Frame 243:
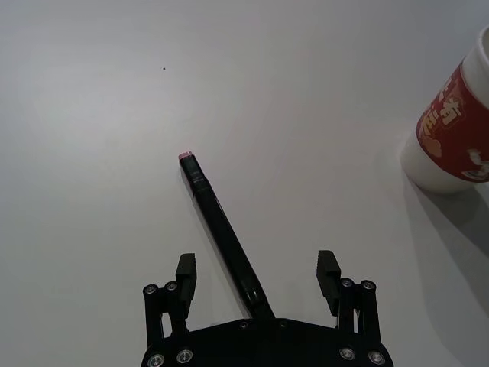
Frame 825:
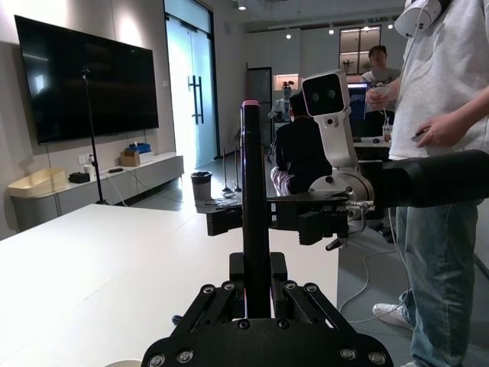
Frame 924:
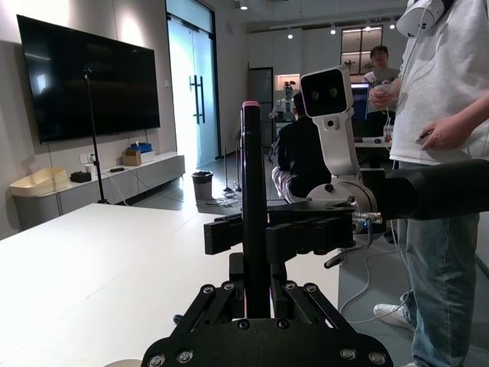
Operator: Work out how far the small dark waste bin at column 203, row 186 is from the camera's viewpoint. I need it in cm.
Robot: Looks like 359.4 cm.
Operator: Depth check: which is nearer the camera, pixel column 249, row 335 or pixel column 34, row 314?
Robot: Pretty sure it's pixel column 249, row 335.
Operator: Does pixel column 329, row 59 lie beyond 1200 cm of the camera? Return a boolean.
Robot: False
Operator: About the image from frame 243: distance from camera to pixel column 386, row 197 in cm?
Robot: Estimated at 25.8 cm.
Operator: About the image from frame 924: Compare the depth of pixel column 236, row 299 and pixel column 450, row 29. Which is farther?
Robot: Pixel column 450, row 29, it's more distant.
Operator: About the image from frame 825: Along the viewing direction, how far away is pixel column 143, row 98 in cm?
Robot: About 365.9 cm from the camera.
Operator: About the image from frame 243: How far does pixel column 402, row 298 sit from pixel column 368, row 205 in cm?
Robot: I'd say 7.5 cm.
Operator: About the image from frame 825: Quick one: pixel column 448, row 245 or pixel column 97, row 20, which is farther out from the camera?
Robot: That's pixel column 97, row 20.
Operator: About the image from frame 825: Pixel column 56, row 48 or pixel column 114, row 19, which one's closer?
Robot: Pixel column 56, row 48 is closest.
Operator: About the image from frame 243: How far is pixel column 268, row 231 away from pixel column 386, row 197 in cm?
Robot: Roughly 11.0 cm.
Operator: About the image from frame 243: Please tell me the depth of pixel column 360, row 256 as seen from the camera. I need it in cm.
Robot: Depth: 23.5 cm.
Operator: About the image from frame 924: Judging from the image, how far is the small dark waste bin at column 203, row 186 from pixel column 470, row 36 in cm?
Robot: I'd say 306.2 cm.
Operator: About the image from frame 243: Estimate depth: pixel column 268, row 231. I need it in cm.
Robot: About 23.7 cm from the camera.
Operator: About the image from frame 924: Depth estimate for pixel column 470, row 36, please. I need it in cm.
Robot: 74.5 cm.
